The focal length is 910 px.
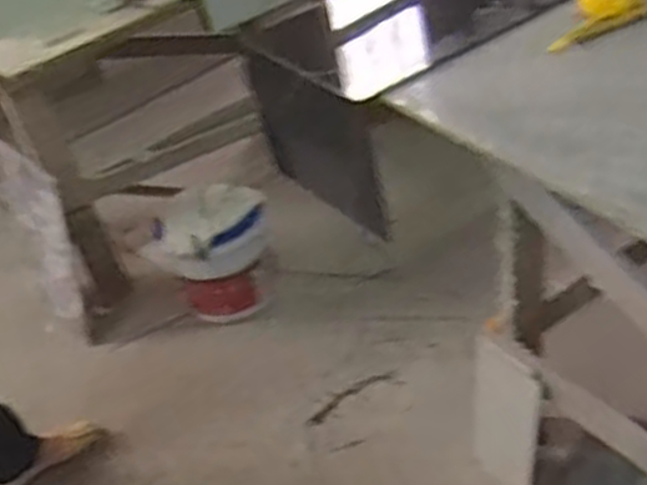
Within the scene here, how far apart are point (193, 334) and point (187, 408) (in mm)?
205

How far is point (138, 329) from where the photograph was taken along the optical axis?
2.507m

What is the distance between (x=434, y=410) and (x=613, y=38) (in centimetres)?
96.4

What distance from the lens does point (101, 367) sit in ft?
8.152

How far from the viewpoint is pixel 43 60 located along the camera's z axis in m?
2.081

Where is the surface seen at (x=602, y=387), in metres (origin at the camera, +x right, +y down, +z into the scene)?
(0.561, 0.291, 1.771)

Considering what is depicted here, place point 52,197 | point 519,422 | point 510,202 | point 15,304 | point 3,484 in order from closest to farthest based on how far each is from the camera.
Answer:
point 510,202
point 519,422
point 3,484
point 52,197
point 15,304

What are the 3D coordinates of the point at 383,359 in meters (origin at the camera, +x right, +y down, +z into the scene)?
(0.149, 0.288, 2.217)

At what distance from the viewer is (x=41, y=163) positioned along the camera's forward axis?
226.6 cm

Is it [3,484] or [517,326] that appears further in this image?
[3,484]

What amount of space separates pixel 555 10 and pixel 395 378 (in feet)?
3.197

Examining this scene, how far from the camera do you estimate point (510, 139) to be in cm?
118.8

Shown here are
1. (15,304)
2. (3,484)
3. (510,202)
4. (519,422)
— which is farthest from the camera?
(15,304)

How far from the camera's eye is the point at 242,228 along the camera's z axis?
7.751 ft

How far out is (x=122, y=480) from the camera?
2.049 meters

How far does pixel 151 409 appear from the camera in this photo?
2.408m

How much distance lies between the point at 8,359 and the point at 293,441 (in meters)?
0.833

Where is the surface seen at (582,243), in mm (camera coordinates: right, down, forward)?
(384, 2, 1315)

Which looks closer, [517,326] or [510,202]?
[510,202]

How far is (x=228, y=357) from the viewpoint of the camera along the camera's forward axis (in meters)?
2.403

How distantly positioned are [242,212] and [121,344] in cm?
50.0

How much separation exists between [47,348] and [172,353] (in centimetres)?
32.8
